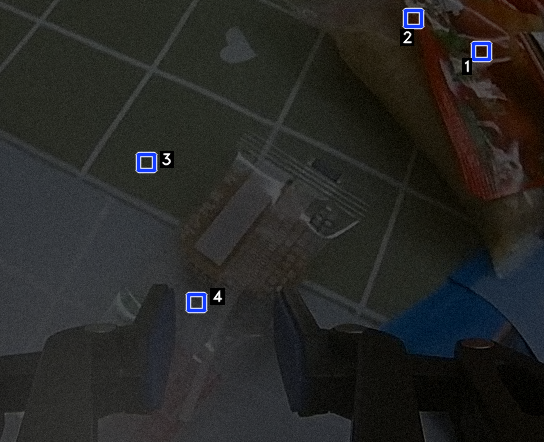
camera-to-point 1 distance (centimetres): 20.0
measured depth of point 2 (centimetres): 19.3
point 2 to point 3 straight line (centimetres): 10.5
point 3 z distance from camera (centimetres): 18.9
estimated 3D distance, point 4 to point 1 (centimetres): 13.6
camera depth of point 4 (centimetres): 16.6
